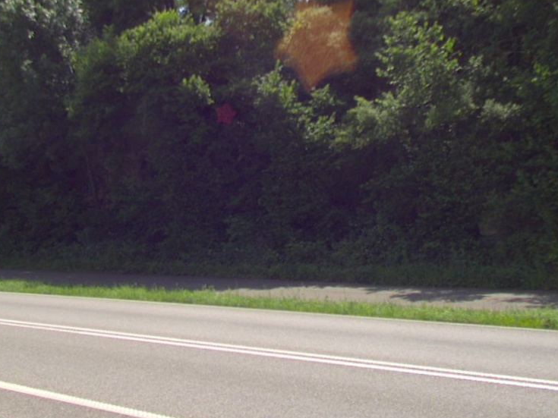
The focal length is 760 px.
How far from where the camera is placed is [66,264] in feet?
96.7

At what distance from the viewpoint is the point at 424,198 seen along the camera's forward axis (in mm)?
21569

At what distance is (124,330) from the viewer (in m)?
11.2

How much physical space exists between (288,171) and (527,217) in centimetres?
731

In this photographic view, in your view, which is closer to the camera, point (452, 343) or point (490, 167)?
point (452, 343)

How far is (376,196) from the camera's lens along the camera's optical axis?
22409 millimetres

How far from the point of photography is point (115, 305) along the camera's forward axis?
607 inches

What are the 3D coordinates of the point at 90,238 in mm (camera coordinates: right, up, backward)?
(-7780, -1179, -30634)

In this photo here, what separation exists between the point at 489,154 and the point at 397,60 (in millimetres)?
3495

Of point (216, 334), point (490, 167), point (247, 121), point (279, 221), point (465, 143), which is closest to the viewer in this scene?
point (216, 334)

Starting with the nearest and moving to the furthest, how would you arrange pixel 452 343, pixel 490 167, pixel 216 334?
pixel 452 343
pixel 216 334
pixel 490 167

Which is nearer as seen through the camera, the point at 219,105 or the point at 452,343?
the point at 452,343

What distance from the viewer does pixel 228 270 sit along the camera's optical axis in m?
24.2

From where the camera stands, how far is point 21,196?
3316cm

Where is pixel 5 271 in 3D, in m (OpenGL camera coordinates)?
(-11.81, -2.61, -31.78)

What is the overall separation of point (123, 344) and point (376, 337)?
3.41 m

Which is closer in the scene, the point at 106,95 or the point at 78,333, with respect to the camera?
the point at 78,333

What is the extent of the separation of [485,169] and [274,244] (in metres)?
7.03

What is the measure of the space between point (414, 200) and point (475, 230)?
1.78 m

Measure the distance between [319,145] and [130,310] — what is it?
34.5ft

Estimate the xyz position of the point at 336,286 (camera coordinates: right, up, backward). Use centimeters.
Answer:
(152, -206, -2087)

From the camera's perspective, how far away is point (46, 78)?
2864 cm

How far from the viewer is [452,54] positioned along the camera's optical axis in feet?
69.2
